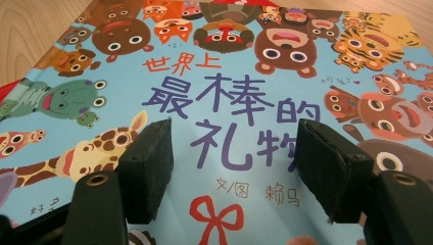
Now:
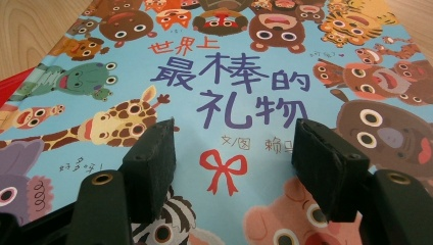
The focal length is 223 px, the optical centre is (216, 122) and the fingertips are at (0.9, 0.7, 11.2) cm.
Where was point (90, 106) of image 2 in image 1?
[73, 133]
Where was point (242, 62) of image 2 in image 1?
[245, 87]
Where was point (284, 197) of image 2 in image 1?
out of view
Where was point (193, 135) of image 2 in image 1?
[185, 176]
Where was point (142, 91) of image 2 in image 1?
[132, 117]
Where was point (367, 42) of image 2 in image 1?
[386, 67]
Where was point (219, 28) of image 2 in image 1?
[221, 43]
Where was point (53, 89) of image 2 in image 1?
[35, 110]
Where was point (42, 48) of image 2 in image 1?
[32, 56]
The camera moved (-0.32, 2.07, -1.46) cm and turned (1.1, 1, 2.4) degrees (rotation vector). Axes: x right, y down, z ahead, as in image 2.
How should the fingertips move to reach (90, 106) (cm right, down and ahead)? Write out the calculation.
Same point in image 1: (73, 133)
Lens distortion: small
Without the rotation = (73, 133) rotated by (-1.1, -1, -2.4) degrees = (68, 144)
Shift in y = 144 - 106 = 38 px
Pixels from centre = 144 - 122 = 22 px
Depth = (focal length · move down - pixels from centre · move ahead) / shift = (223 · 2.07 - 22 · (-1.46)) / 38 = (461.61 - (-32.12)) / 38 = 493.73 / 38 = 13.0 cm
Right of the camera = (x - centre x) · depth / focal length = (90 - 216) · 13.0 / 223 = -7.3 cm
Down from the camera = (y - centre y) · depth / focal length = (106 - 122) · 13.0 / 223 = -0.9 cm
From the fingertips = (right, down, depth) - fingertips = (-7.3, -0.9, 13.0) - (0.9, 0.7, 11.2) = (-8.2, -1.6, 1.8) cm
Between the fingers? no
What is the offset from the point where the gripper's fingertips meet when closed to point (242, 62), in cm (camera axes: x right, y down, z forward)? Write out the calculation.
Same point in image 1: (245, 87)
Lens distortion: small
Without the rotation = (245, 87) rotated by (-1.1, -1, -2.4) degrees = (240, 90)
Shift in y = 90 - 62 = 28 px
Pixels from centre = 90 - 122 = -32 px
Depth = (focal length · move down - pixels from centre · move ahead) / shift = (223 · 2.07 - (-32) · (-1.46)) / 28 = (461.61 - 46.72) / 28 = 414.89 / 28 = 14.8 cm
Right of the camera = (x - centre x) · depth / focal length = (242 - 216) · 14.8 / 223 = 1.7 cm
Down from the camera = (y - centre y) · depth / focal length = (62 - 122) · 14.8 / 223 = -4.0 cm
From the fingertips = (right, down, depth) - fingertips = (1.7, -4.0, 14.8) - (0.9, 0.7, 11.2) = (0.8, -4.7, 3.6) cm
Between the fingers? no
